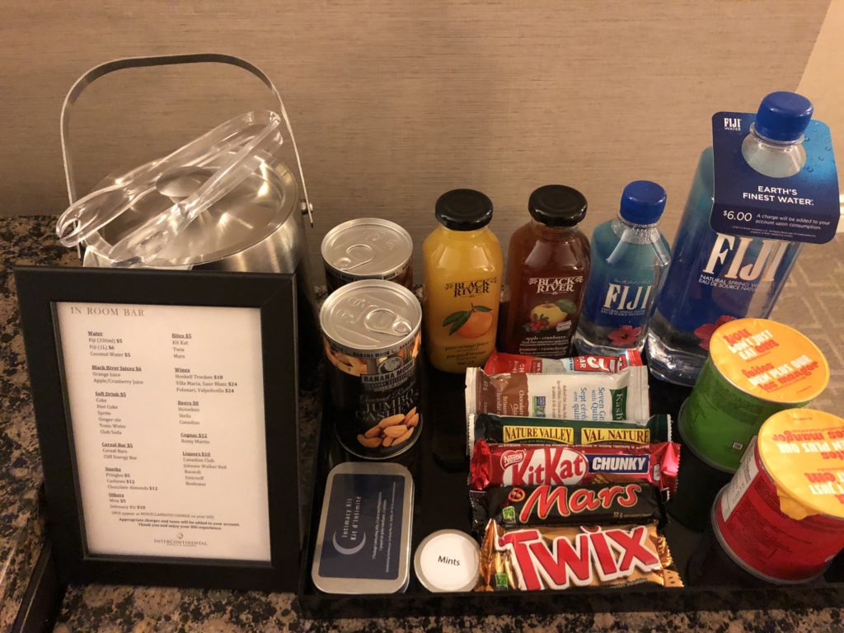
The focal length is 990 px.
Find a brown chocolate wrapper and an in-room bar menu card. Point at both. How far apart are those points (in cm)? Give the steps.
Brown chocolate wrapper: pixel (574, 557), depth ≈ 69.4 cm
In-room bar menu card: pixel (168, 428), depth ≈ 65.6 cm
Difference in the image plane ≈ 29.0 cm
Depth difference = 69.4 − 65.6 = 3.8 cm
Total distance = √(difference in the image plane² + depth difference²) = √(29.0² + 3.8²) = 29.2 cm
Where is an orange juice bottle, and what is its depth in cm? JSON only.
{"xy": [461, 282], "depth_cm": 77.0}
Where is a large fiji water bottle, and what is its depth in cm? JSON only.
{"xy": [724, 256], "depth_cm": 75.7}
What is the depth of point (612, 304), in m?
0.81
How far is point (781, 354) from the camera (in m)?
0.73
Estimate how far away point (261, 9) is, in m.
0.79
